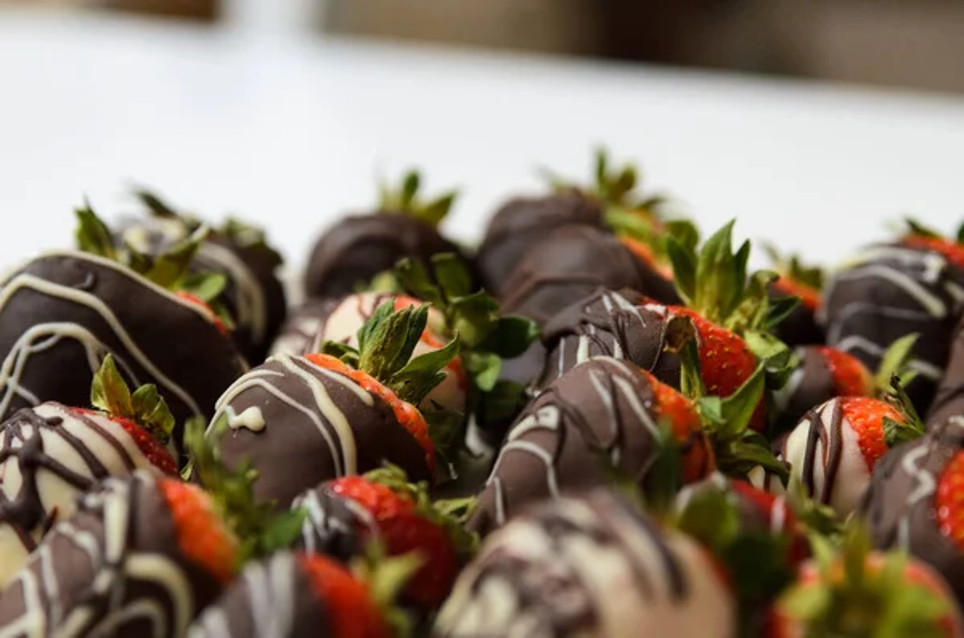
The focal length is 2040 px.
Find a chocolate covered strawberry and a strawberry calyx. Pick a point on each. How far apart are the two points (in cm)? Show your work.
Chocolate covered strawberry: at (341, 408), depth ≈ 37.7 cm
Strawberry calyx: at (471, 327), depth ≈ 44.0 cm
Gap across the image ≈ 2.8 cm
Depth gap = 44.0 - 37.7 = 6.3 cm
Total distance = sqrt(gap across the image^2 + depth gap^2) = sqrt(2.8^2 + 6.3^2) = 6.9 cm
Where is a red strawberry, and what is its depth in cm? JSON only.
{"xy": [847, 445], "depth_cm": 39.7}
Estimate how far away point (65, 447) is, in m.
0.371
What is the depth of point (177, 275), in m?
0.447
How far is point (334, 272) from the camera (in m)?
0.509
